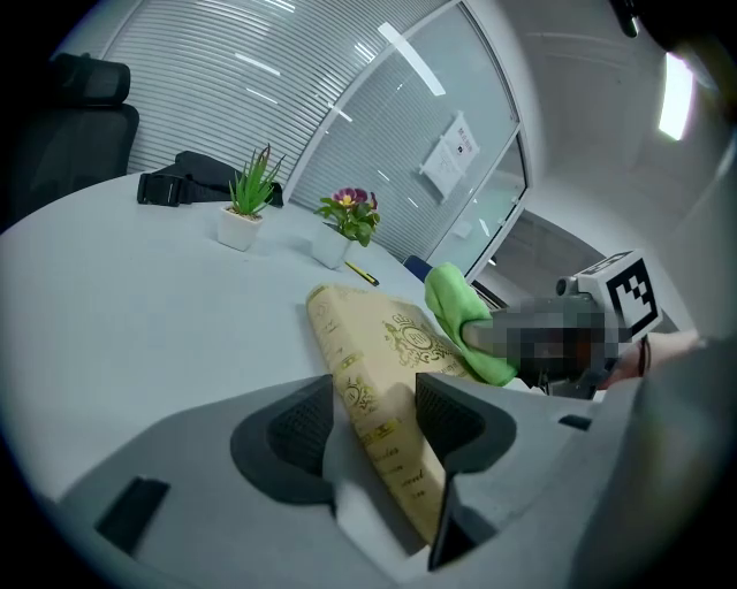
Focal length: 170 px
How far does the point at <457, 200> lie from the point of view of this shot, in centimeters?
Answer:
I'd say 110.2 cm.
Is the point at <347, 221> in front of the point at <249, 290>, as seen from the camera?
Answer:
No
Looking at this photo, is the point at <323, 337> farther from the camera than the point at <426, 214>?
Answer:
No
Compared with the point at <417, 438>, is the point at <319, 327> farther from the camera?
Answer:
Yes
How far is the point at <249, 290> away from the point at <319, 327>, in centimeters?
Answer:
Around 8.5 cm, point to point.
